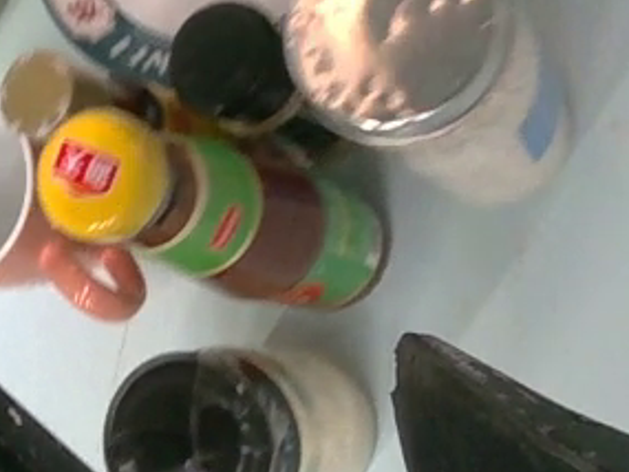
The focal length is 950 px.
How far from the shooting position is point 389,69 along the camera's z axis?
25.3cm

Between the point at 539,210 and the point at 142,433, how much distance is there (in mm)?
177

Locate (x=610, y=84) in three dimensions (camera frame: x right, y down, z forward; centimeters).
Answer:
(10.7, -5.6, 38.1)

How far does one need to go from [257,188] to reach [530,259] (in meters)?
0.14

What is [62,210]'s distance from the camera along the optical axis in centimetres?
23.3

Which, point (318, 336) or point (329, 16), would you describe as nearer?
point (329, 16)

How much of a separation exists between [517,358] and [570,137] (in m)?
0.09

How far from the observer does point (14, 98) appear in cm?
28.7

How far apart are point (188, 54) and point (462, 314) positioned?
5.95 inches

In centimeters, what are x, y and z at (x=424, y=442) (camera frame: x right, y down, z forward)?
(1.5, 2.9, 13.9)

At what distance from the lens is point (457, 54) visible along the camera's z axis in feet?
0.81

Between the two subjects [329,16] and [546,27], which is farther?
[546,27]

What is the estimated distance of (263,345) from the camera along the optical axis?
41.5 cm

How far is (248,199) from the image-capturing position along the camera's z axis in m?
0.28

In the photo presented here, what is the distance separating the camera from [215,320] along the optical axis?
42.3cm

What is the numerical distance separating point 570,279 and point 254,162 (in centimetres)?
14.6

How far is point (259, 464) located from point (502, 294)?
0.443ft

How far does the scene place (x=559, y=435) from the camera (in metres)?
0.11

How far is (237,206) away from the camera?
10.74 inches

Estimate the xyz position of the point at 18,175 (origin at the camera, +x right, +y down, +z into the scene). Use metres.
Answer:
(-0.135, -0.028, 0.419)
